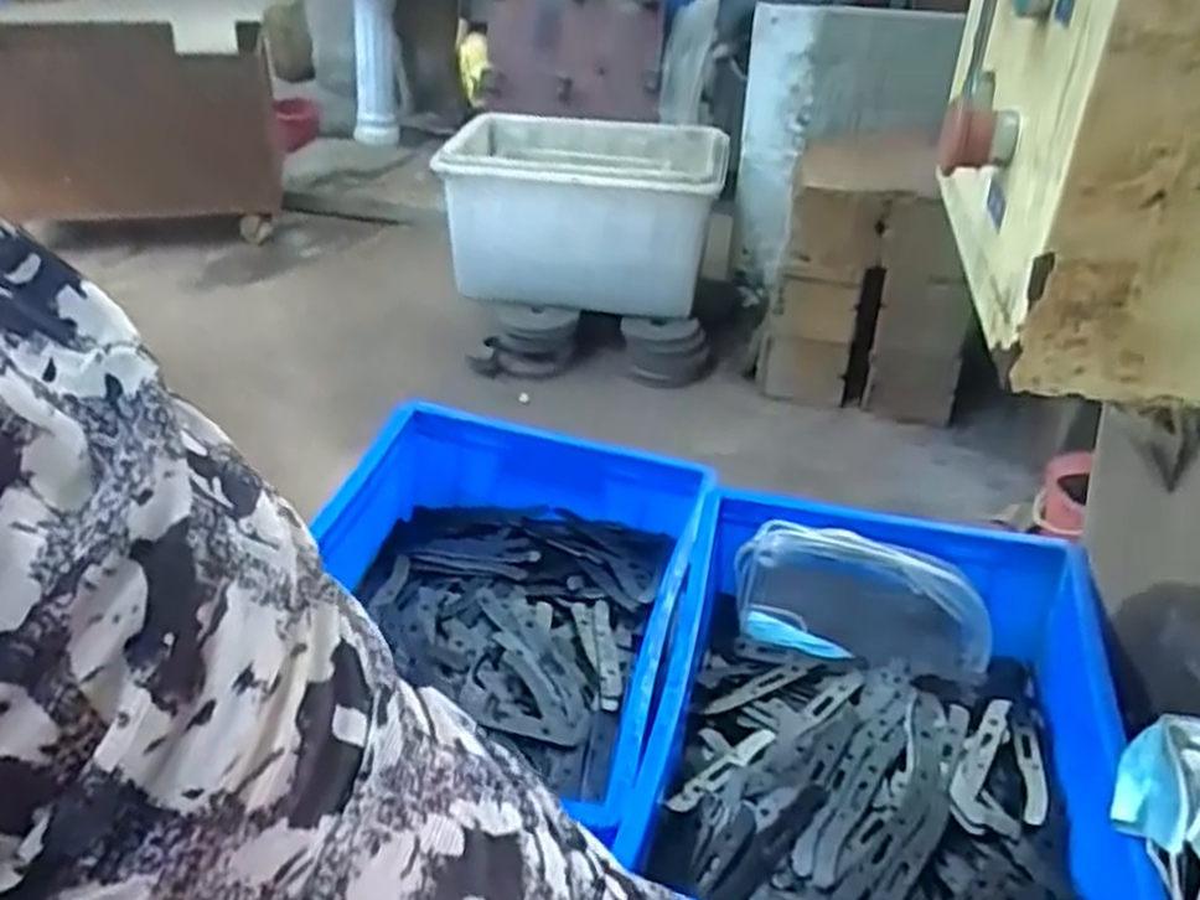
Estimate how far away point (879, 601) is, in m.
0.735
